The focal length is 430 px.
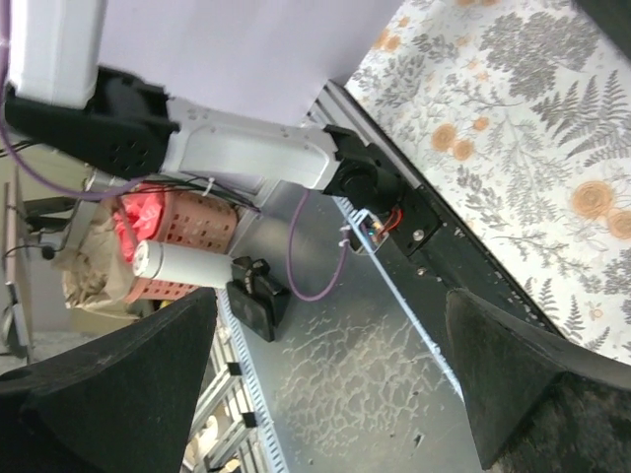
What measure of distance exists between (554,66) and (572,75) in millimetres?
27

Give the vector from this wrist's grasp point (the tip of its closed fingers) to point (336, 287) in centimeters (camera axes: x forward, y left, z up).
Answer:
(53.4, -2.9, -6.1)

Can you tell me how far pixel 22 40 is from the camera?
0.316 metres

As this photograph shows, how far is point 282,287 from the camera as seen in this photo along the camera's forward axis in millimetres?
758

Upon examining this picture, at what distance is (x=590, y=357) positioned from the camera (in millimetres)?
80

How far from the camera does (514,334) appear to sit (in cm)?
9.4

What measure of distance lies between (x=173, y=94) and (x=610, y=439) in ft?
2.541

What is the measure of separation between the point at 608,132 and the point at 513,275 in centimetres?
17.8

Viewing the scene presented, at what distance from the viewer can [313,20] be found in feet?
2.389

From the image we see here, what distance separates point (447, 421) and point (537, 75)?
42.8cm

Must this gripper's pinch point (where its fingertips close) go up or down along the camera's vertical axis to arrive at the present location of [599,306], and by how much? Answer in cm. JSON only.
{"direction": "down", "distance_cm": 4.9}

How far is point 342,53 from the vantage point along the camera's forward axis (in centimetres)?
79.0

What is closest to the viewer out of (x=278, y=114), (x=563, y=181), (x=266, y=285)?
(x=563, y=181)

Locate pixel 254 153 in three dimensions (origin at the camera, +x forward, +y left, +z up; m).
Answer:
(0.457, 0.064, 0.088)

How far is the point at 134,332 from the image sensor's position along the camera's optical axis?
100 millimetres

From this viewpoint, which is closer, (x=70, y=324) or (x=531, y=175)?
(x=531, y=175)

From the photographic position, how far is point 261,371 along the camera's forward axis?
786 mm

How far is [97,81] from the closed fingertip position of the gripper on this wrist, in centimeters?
35.9

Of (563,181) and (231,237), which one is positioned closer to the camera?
(563,181)

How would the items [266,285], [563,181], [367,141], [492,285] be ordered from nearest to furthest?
[563,181] < [492,285] < [367,141] < [266,285]

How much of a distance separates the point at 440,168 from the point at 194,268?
495 millimetres

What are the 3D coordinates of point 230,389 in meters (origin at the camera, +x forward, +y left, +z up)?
(0.839, 0.167, -0.301)

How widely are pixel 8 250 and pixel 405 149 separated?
2.089 ft

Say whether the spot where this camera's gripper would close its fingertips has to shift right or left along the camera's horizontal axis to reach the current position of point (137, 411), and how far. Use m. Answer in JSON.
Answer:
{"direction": "left", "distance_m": 0.043}

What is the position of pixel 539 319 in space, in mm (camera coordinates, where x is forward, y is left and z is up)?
(445, -241, -89)

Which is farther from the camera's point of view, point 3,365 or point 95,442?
point 3,365

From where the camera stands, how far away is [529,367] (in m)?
0.083
